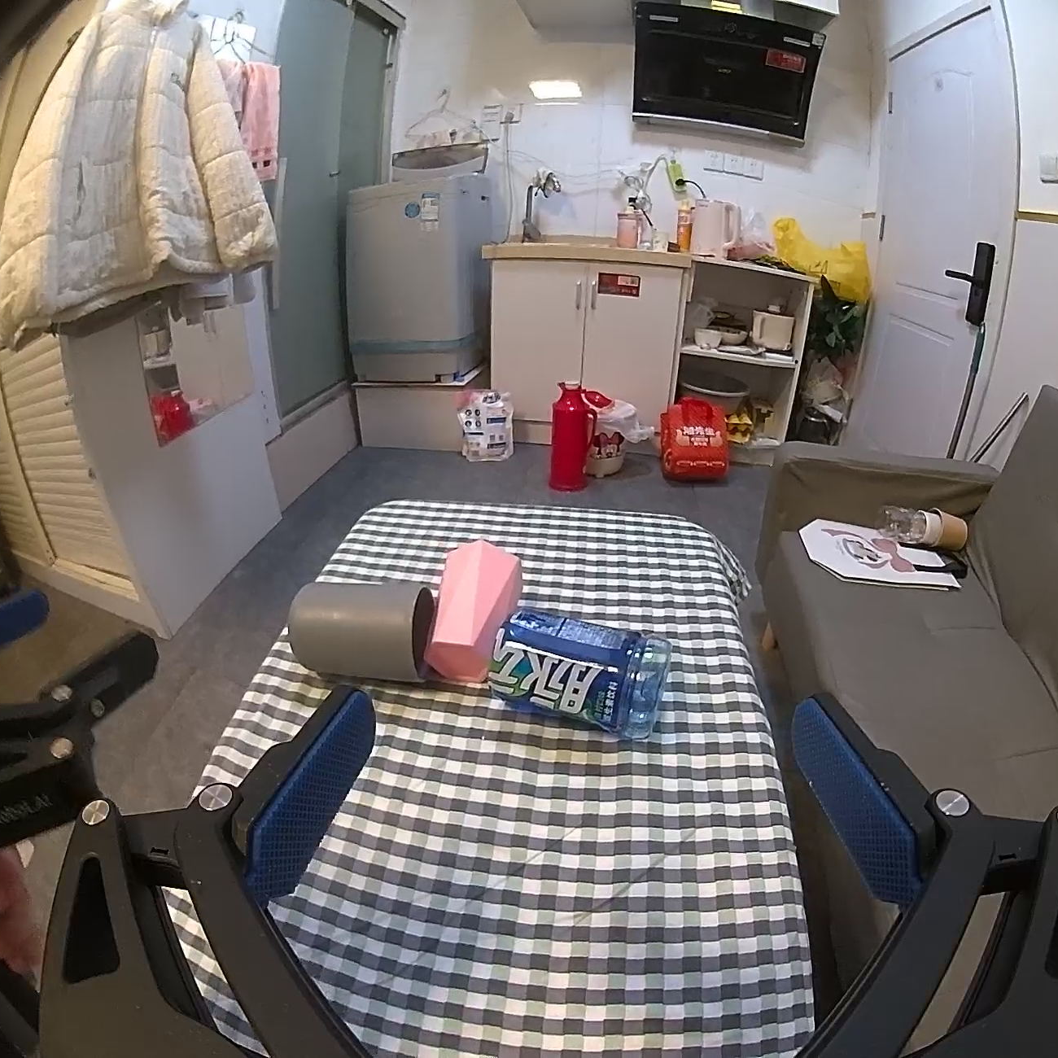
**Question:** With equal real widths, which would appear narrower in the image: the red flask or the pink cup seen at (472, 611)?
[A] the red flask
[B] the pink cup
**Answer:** [A]

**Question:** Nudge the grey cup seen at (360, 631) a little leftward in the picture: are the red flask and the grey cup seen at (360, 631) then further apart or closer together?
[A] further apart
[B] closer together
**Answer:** [A]

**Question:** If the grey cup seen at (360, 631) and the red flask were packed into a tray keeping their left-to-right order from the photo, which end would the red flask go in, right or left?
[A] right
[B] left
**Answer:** [A]

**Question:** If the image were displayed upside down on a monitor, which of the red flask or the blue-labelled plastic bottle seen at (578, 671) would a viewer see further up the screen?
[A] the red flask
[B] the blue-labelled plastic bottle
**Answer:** [B]

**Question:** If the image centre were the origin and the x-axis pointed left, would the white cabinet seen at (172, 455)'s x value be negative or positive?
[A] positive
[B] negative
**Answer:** [A]

